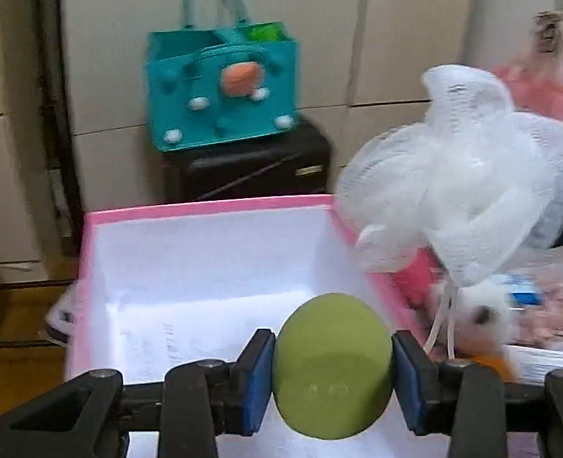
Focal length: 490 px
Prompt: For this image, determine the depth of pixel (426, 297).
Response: 0.432 m

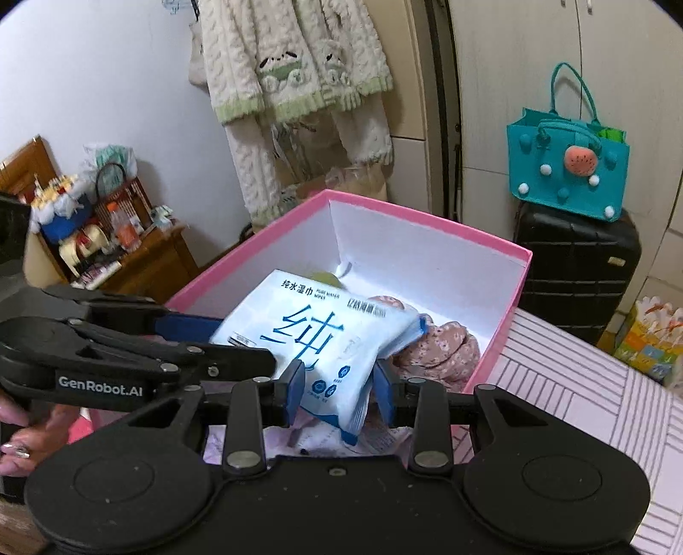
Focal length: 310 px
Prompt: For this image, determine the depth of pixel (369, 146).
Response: 1.055 m

